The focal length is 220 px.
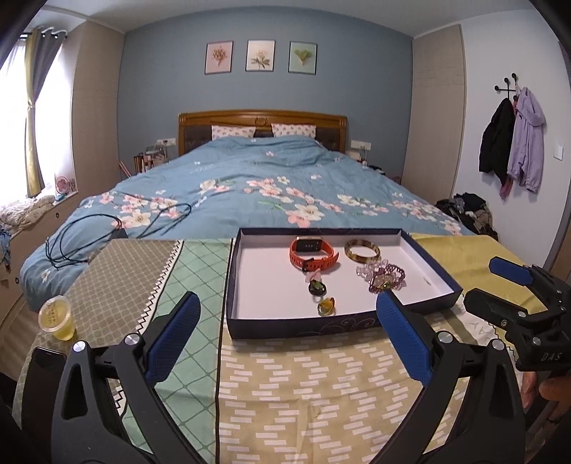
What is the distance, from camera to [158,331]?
0.226 ft

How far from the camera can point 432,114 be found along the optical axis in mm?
1747

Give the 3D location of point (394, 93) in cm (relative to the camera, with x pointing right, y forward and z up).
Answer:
(127.7, 202.5, 162.6)

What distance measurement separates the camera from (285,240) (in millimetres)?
355

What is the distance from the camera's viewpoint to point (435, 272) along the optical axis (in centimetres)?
28.0

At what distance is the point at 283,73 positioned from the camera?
6.198 feet

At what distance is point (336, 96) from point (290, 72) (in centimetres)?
56.1

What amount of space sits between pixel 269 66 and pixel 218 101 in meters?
0.663

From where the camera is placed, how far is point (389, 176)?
8.219 feet

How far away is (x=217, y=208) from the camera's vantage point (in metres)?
0.594

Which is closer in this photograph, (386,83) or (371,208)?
(371,208)

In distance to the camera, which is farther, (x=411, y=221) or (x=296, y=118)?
(x=296, y=118)

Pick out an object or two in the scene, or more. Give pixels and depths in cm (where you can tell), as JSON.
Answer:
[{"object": "amber ring", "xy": [327, 306]}, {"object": "shallow dark blue box", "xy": [303, 327], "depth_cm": 19.4}, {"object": "green ring", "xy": [317, 287]}, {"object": "orange watch", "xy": [312, 254]}, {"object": "tortoiseshell bangle", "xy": [360, 260]}]

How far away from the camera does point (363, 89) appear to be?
2.003 m

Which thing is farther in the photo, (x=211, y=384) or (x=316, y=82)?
(x=316, y=82)

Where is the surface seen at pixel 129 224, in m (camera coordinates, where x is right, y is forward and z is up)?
(-0.517, 0.584, 0.017)

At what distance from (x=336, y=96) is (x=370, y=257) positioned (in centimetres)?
231.2

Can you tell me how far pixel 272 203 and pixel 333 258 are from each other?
0.372m
